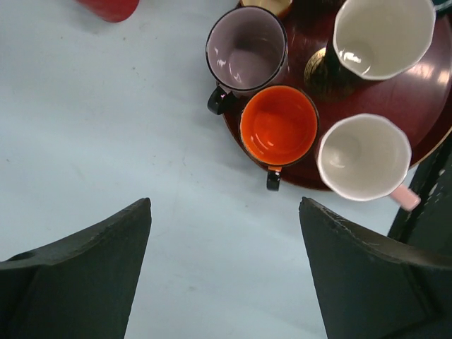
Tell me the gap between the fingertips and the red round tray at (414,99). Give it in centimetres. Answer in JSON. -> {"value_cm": 32.4}
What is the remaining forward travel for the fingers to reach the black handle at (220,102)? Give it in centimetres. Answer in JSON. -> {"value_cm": 18.8}
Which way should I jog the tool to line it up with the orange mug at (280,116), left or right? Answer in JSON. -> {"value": "right"}
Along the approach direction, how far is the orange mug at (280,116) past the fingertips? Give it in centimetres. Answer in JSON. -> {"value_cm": 21.5}
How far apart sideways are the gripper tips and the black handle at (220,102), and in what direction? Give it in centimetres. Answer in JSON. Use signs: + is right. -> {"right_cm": -0.6}
